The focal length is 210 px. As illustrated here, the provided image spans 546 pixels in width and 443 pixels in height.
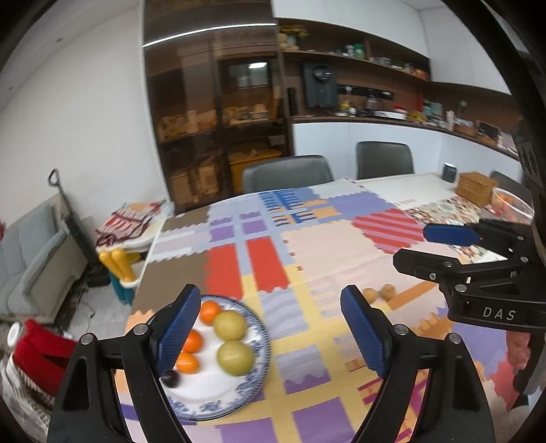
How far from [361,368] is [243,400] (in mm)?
157

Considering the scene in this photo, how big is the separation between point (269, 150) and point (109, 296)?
1.74 metres

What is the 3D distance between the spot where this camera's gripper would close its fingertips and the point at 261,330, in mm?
185

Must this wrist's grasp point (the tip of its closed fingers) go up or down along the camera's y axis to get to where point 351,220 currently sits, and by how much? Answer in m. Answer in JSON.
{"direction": "up", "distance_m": 0.065}

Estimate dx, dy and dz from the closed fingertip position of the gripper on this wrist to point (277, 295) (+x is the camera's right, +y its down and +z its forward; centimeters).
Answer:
(1.3, 7.5, 21.9)

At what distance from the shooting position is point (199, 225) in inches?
24.01

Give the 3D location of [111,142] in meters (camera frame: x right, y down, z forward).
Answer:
(-1.236, -0.695, 1.172)

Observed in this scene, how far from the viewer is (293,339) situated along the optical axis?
275 millimetres

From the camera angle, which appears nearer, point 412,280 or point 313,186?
point 412,280

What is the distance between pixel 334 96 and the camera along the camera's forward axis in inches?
53.37

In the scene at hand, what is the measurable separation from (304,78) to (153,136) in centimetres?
116.0

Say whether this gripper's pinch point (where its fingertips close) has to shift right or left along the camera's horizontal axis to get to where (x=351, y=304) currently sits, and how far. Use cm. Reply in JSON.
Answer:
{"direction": "right", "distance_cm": 4.1}

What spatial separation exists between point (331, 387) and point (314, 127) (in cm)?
125.7

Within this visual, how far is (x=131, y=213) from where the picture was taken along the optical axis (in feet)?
4.21

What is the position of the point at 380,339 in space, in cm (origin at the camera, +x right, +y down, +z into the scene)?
(4.2, 4.2, 6.6)

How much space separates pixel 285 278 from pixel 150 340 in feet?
1.08

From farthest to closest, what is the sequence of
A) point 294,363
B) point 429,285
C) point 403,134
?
point 403,134, point 429,285, point 294,363

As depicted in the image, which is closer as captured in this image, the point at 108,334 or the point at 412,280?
the point at 412,280

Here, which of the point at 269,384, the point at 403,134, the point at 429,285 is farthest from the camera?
the point at 403,134

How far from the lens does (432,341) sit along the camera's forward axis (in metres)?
0.06

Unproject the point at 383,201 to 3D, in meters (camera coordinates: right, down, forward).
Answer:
(0.374, -0.102, 0.619)

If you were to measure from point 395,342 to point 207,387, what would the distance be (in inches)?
10.00

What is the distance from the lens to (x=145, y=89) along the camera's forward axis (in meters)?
0.85

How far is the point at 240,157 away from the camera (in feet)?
4.33

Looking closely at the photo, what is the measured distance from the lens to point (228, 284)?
387mm

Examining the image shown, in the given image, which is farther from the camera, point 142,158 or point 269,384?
point 142,158

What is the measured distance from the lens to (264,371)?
22.4 centimetres
